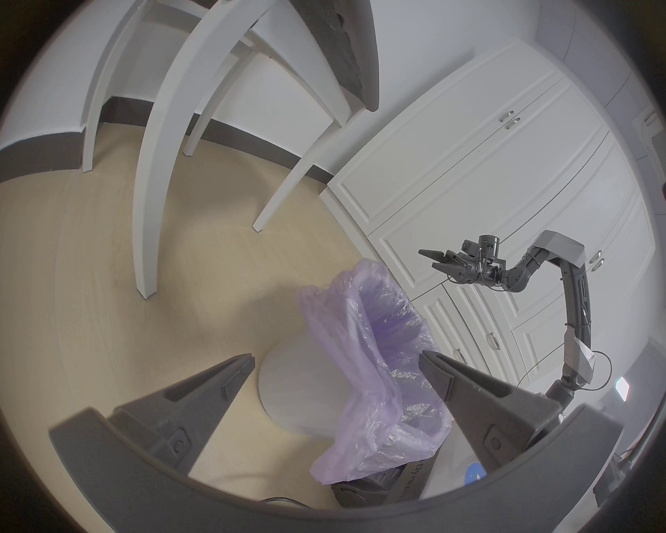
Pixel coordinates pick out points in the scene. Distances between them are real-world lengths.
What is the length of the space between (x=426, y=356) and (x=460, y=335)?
903 millimetres

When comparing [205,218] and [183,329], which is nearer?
[183,329]

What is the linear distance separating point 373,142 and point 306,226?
0.597 meters

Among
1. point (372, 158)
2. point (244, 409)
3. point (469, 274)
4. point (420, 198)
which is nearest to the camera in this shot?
point (244, 409)

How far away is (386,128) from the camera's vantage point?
0.772 metres

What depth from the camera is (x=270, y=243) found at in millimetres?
504

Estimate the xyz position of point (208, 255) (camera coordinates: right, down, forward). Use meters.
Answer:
(-0.265, -0.026, 0.336)

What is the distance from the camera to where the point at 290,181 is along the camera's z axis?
1.319ft

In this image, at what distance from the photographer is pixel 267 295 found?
39.6 cm

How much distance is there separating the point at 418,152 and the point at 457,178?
221 mm

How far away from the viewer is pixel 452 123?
1.992 ft

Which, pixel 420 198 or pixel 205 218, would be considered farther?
pixel 420 198

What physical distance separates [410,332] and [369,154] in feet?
2.947

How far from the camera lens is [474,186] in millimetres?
627

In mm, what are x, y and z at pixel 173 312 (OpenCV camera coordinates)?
(-261, 73, 229)

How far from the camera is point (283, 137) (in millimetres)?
762

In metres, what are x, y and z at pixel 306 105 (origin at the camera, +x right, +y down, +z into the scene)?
(-0.125, -0.753, 0.656)

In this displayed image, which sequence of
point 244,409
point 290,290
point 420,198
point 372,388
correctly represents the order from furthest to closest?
point 420,198
point 290,290
point 244,409
point 372,388

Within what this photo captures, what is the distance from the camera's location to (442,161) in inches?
26.64

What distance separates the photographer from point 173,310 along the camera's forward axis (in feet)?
0.757

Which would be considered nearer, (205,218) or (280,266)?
(205,218)

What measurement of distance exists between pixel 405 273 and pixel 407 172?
1.620 feet

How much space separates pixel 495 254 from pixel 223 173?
0.826 m
